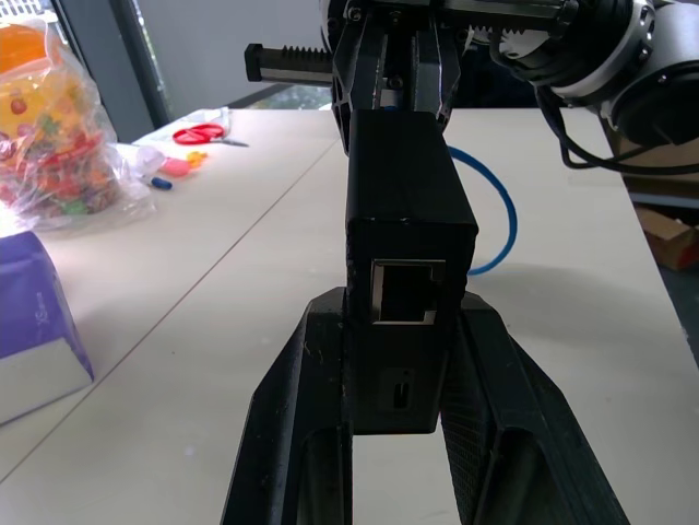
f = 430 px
**Question:** Check whether the distance from the camera to the surface at (158, 160) is below 80 cm.
**Answer:** Yes.

**Question:** Could you tell me how far apart the surface at (445, 158) and the surface at (357, 230) really are?
**Answer:** 2.7 cm.

**Question:** Is the distance from the camera to the surface at (666, 362) smaller than the distance from the camera to the surface at (357, 230)?
**Answer:** No.

